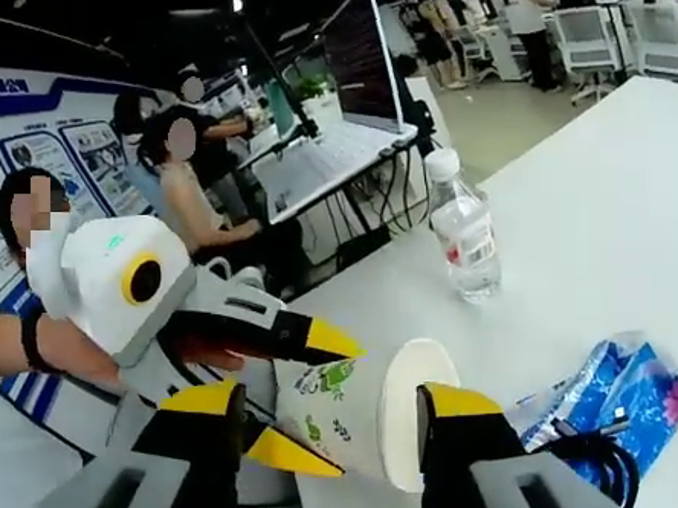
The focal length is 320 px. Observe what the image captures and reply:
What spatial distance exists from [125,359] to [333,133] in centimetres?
64.5

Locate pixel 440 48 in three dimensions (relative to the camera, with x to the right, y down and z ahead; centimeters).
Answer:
(150.5, -291.5, 377.3)

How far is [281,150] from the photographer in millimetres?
1331

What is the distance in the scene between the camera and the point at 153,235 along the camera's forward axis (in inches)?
5.41

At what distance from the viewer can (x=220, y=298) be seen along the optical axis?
7.52 inches

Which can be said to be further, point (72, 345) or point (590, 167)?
point (590, 167)

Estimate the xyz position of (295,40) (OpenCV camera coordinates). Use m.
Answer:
(-0.632, -3.260, 4.117)

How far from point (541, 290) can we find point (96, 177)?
2849 mm

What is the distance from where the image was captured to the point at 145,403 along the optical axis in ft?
0.475

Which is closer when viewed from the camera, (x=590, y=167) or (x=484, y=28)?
(x=590, y=167)

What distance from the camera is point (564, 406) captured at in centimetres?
19.1

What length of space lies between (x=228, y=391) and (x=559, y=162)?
0.597 m

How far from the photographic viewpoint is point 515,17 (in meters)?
2.031

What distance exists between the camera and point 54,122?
64.21 inches

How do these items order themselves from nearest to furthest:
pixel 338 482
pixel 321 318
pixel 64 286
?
pixel 64 286, pixel 338 482, pixel 321 318

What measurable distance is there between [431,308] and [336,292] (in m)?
0.167

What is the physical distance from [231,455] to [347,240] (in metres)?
1.899

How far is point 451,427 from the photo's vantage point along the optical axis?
0.079 metres

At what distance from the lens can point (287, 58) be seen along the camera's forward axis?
4.212 metres

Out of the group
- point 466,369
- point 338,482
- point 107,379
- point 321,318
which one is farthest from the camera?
point 321,318

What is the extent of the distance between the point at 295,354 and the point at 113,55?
4.391 m

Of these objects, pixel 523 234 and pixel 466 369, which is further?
pixel 523 234

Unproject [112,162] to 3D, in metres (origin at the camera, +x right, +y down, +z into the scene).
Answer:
(-2.038, -0.798, 2.295)
